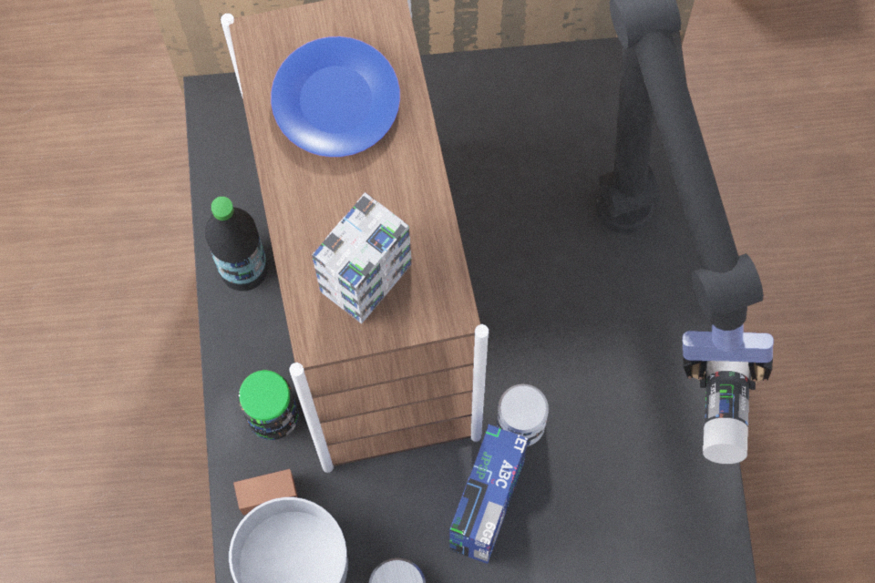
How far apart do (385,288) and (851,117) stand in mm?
1786

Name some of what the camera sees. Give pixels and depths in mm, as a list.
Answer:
- box (363,258): 2262 mm
- block (264,489): 2920 mm

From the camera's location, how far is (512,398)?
2.90 meters

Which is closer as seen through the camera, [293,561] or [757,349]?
[757,349]

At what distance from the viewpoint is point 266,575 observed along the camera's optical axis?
2.94 m

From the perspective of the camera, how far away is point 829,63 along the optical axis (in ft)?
12.89

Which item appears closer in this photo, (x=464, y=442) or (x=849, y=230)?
(x=464, y=442)

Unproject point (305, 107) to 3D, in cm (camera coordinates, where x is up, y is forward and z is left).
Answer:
(23.1, 247.5, 16.6)

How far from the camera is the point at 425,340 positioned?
2.39m

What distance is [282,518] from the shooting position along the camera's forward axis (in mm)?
2960

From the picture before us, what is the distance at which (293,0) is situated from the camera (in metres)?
2.93

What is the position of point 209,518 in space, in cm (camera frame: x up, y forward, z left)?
(-42.5, 368.5, 42.7)

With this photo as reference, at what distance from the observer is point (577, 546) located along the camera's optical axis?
2949 millimetres

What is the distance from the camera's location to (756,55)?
3934mm

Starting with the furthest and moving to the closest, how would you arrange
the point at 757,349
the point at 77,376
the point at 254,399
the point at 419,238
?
the point at 77,376, the point at 254,399, the point at 757,349, the point at 419,238

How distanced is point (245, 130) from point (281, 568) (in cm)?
70.3

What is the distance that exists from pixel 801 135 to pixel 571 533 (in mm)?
1260

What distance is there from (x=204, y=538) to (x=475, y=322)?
4.680ft
